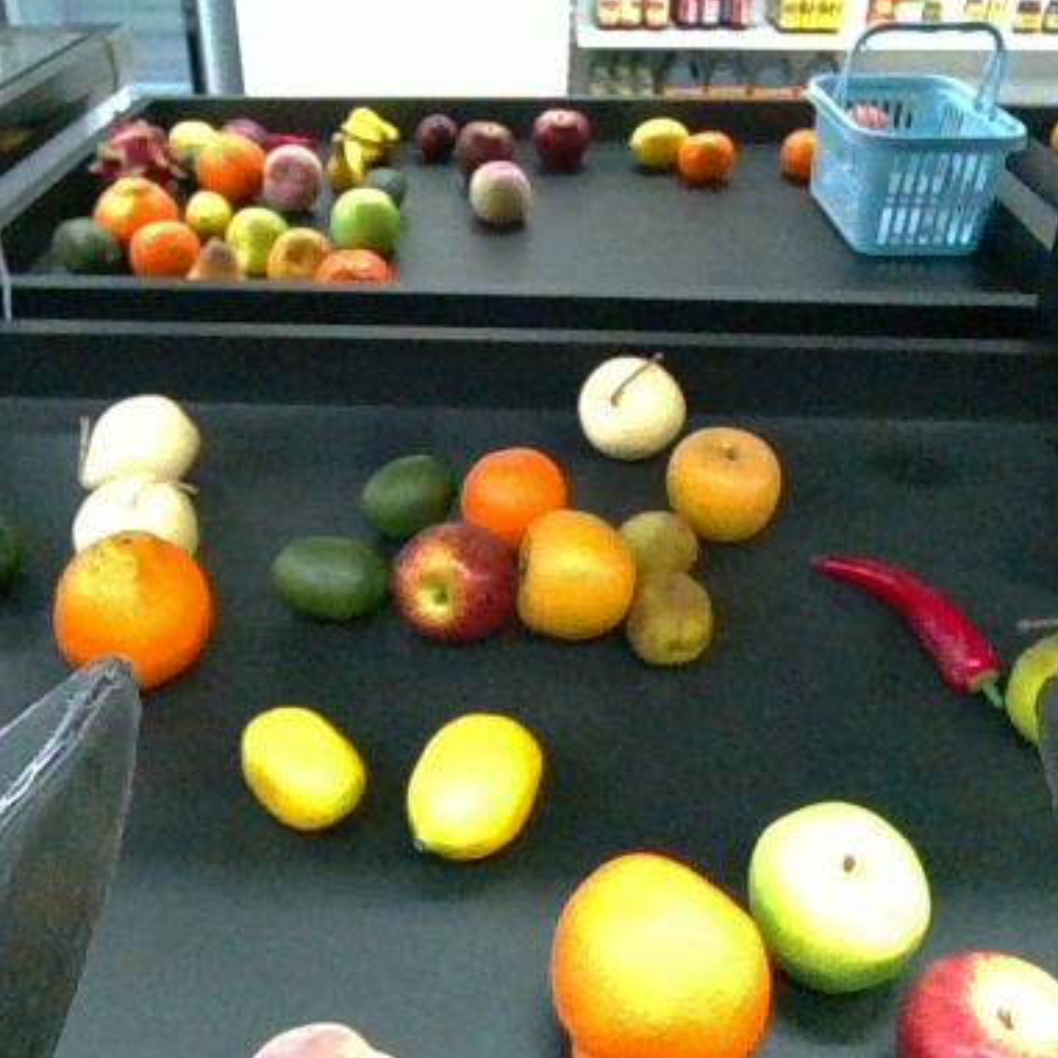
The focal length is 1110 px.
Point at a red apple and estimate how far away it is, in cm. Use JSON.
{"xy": [1001, 1037], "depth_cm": 44.2}
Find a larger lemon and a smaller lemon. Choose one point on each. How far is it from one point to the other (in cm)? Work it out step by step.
Larger lemon: pixel (473, 787), depth ≈ 57.8 cm
Smaller lemon: pixel (304, 762), depth ≈ 60.0 cm
Difference in the image plane ≈ 9.3 cm
Depth difference = 60.0 - 57.8 = 2.2 cm
Straight-line distance = sqrt(difference in the image plane^2 + depth difference^2) = sqrt(9.3^2 + 2.2^2) = 9.6 cm
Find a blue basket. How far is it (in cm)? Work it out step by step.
Position in the image: (917, 159)
Edges: (817, 140), (1023, 140)
Apparent span = 1023 - 817 = 206 px
Actual span ≈ 25.0 cm
Distance = focal length * actual span / apparent span = 1110 * 25.0 / 206 = 134.7 cm
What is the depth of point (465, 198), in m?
1.55
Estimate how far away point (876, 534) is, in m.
0.84
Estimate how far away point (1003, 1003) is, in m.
0.45
